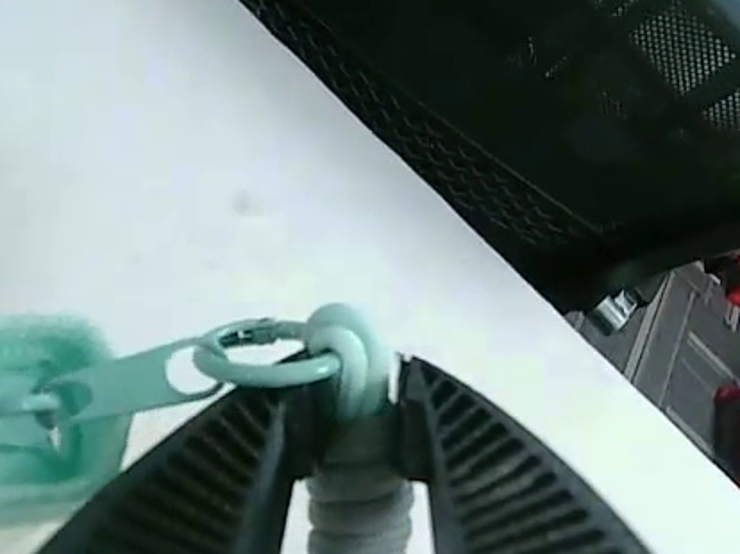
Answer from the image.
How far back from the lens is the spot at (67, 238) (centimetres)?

33.9 centimetres

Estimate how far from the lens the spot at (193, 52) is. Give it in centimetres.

41.5 centimetres

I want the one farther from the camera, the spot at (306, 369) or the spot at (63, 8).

the spot at (63, 8)

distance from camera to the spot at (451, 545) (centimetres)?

9.5 centimetres

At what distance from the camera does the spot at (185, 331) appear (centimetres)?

34.7 centimetres

